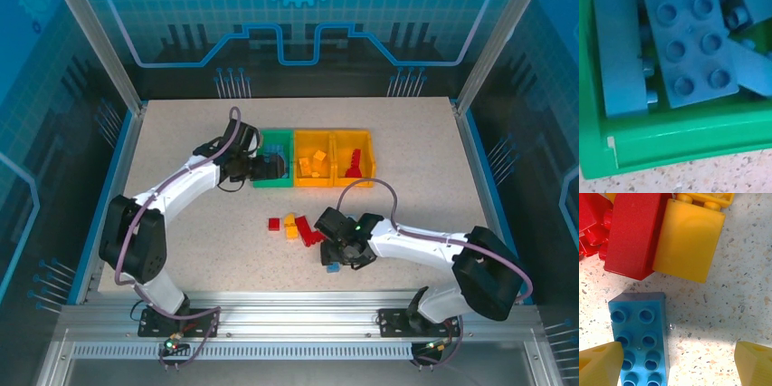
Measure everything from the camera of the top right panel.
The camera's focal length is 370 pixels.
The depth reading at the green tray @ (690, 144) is 0.173 meters.
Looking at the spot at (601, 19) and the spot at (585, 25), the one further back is the spot at (601, 19).
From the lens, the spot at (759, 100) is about 0.187 meters away.
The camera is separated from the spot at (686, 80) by 0.160 meters.
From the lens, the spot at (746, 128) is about 0.174 meters away.
